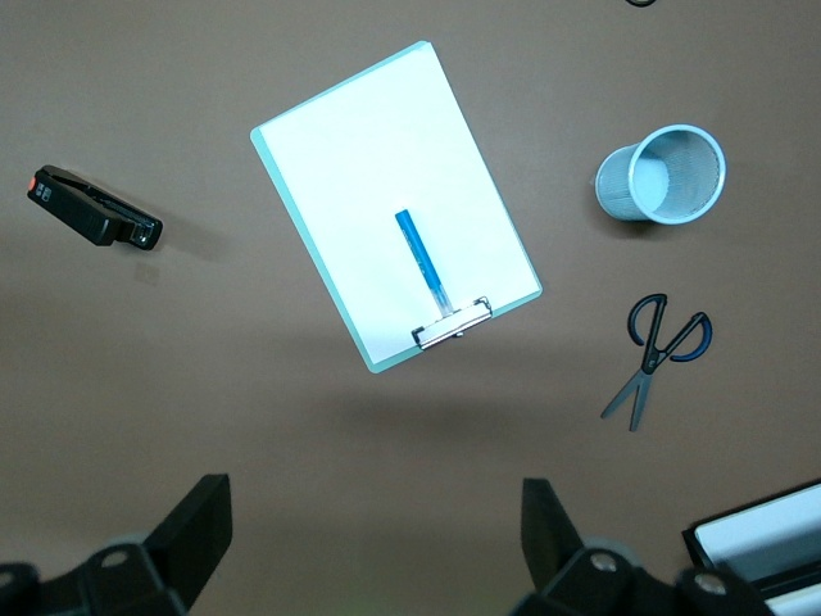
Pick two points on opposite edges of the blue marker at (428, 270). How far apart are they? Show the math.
Actual size ≈ 12.9 cm
Edge pixels: (400, 211), (449, 315)
Apparent size = √((449 − 400)² + (315 − 211)²) = 115 px
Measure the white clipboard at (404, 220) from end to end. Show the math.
Actual size ≈ 30.0 cm
Edge pixels: (337, 84), (458, 327)
Apparent size = √((458 − 337)² + (327 − 84)²) = 271 px
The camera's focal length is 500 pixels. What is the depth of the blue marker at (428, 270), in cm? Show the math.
Distance from the camera = focal length × actual size / apparent size = 500 × 12.9 / 115 = 56.1 cm
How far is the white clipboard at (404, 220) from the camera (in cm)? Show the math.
Distance from the camera = focal length × actual size / apparent size = 500 × 30.0 / 271 = 55.4 cm
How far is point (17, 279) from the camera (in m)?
0.582
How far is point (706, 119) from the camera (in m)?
0.538
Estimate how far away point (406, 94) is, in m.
0.542
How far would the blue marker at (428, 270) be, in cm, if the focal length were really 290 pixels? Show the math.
Distance from the camera = focal length × actual size / apparent size = 290 × 12.9 / 115 = 32.5 cm
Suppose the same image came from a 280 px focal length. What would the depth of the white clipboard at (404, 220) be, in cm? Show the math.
Distance from the camera = focal length × actual size / apparent size = 280 × 30.0 / 271 = 31.0 cm
